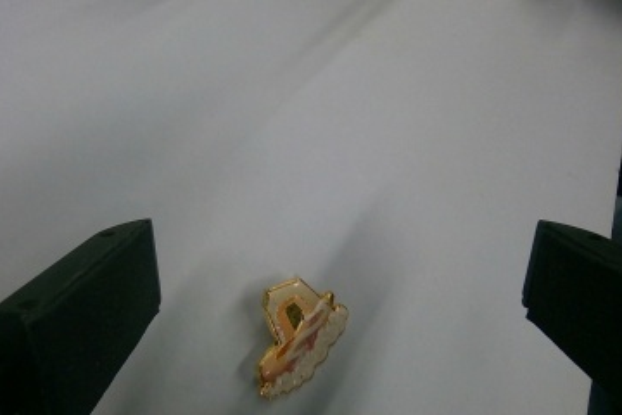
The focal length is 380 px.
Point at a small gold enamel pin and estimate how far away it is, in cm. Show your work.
Pixel: (306, 320)
Edges: (299, 385), (307, 285)
Span in pixels = √((307 − 299)² + (385 − 285)²) = 100 px
Real span ≈ 3.1 cm
Depth = focal length × real span / span in pixels = 380 × 3.1 / 100 = 11.8 cm
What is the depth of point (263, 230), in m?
0.134
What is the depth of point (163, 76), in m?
0.146
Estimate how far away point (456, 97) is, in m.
0.203
